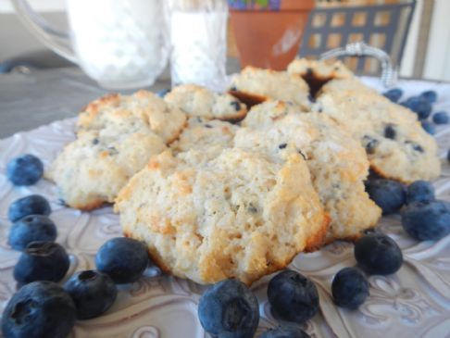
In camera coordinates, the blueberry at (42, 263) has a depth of six inches.
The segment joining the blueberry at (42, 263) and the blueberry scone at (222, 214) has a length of two inches.
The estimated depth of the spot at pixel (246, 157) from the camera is seven inches.
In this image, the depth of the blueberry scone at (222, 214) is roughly six inches.
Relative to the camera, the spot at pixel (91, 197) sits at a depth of eight inches.
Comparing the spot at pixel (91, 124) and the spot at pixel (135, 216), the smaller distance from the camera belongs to the spot at pixel (135, 216).
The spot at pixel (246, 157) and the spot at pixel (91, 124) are three inches apart.
